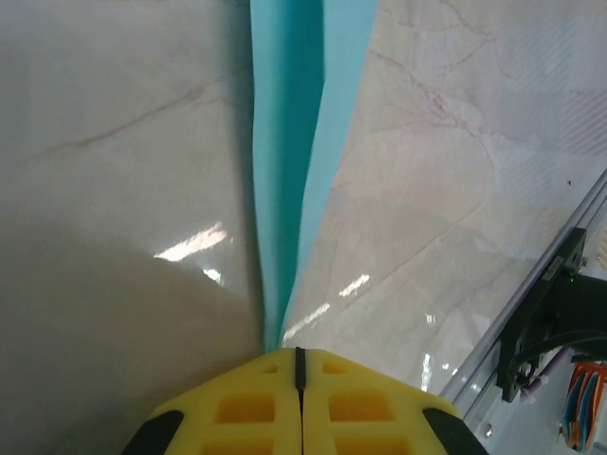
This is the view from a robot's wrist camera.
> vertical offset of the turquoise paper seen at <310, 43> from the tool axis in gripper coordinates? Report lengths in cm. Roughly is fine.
up 7
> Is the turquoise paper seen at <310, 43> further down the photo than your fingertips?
No.
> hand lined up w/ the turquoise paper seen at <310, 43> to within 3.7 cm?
No.
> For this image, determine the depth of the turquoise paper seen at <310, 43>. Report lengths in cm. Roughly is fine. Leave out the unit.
7
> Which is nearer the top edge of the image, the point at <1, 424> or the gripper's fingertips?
The gripper's fingertips.
